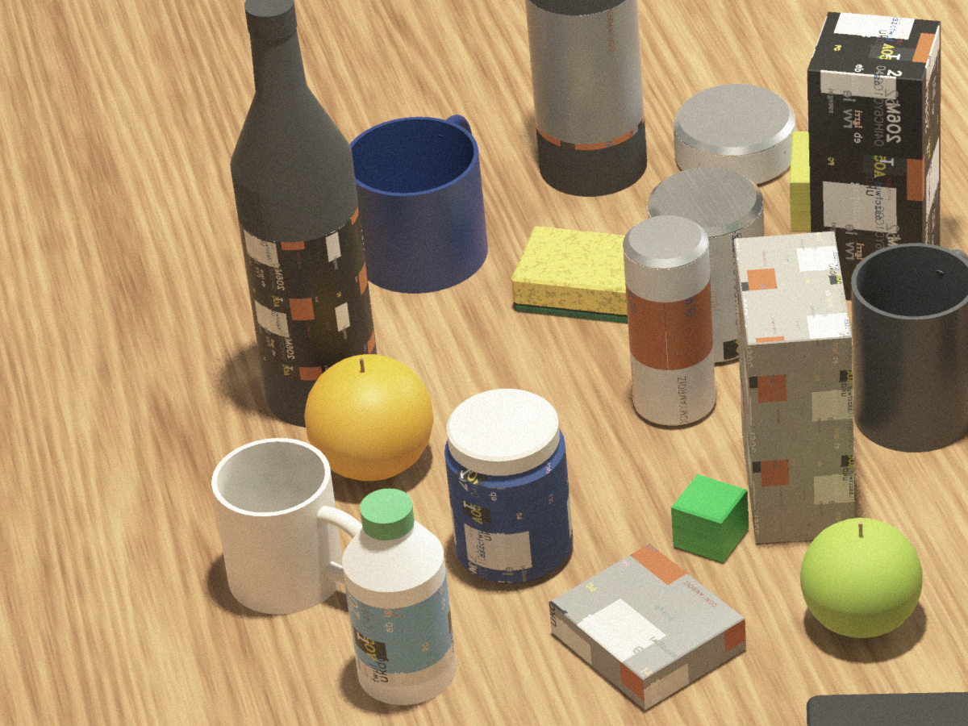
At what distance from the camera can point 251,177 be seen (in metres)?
2.115

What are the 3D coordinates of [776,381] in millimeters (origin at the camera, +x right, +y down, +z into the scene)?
(172, 11, 2025)

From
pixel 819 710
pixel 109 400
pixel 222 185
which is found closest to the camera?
pixel 819 710

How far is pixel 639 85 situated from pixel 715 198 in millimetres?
194

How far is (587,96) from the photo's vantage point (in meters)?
2.346

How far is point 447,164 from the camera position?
7.750ft

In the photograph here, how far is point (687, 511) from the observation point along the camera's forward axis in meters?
2.084

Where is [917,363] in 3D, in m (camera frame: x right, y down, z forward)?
(0.266, 0.000, 2.116)

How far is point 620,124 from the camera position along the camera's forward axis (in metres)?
2.369

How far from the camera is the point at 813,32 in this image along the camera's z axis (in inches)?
99.85

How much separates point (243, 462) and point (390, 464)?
10.2 centimetres

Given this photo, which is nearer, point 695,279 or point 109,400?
point 695,279

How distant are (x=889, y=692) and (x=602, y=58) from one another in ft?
1.768

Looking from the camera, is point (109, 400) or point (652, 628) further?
point (109, 400)

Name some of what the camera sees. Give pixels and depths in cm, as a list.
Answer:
- mug [911, 347]: 210.9 cm

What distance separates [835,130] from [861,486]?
0.233m

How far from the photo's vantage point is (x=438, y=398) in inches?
88.20

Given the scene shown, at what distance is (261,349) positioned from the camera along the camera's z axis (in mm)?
2211
